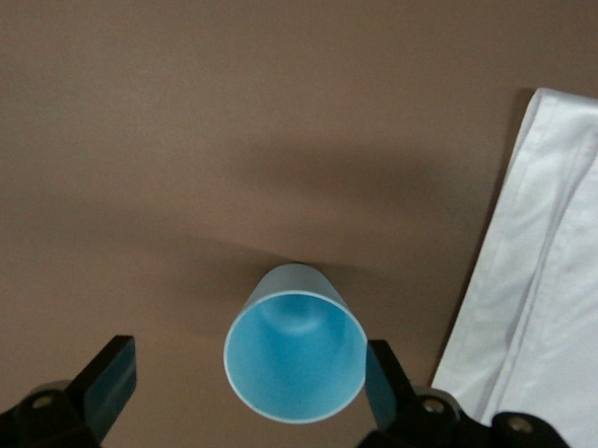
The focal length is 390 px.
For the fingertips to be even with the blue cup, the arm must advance 10.5cm.
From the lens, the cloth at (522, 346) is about 28.6cm away.
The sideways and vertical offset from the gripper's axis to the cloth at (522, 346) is 19.0cm to the right and 4.9cm down.
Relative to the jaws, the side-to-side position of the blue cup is 2.3cm to the right.
